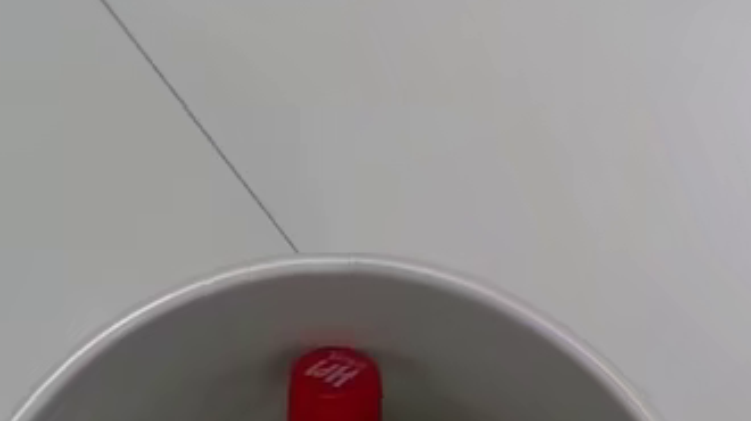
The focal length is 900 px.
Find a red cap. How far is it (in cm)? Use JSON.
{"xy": [326, 401], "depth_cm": 28.7}
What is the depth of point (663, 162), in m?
0.512
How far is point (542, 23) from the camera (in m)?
0.553
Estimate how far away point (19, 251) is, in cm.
52.1
